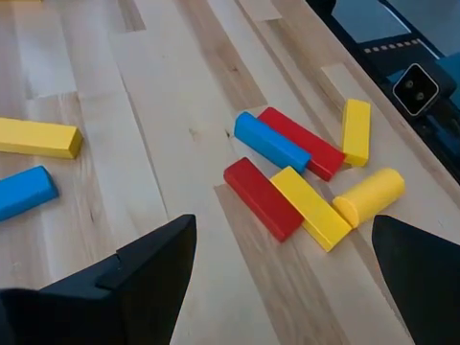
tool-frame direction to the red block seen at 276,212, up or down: down
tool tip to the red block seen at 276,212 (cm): 14.0
